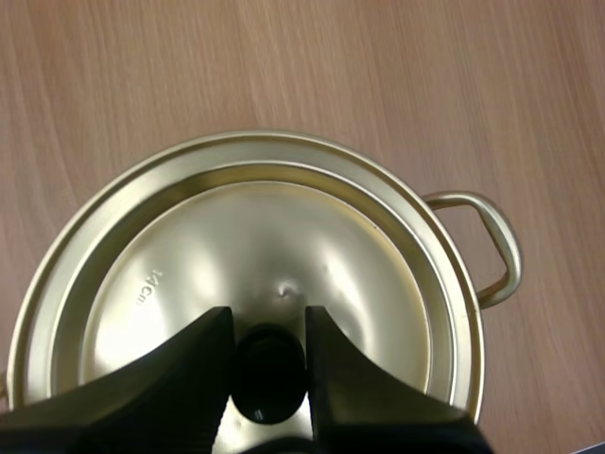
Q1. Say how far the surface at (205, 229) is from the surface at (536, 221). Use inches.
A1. That's roughly 9.1 inches.

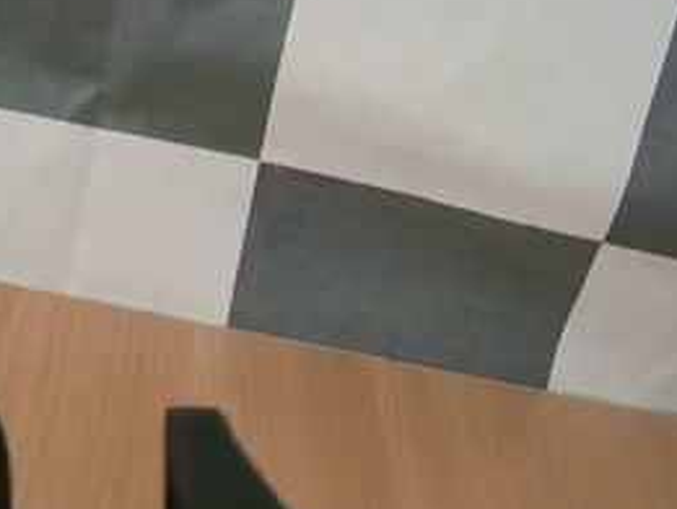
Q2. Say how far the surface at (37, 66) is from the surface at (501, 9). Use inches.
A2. That's roughly 8.0 inches.

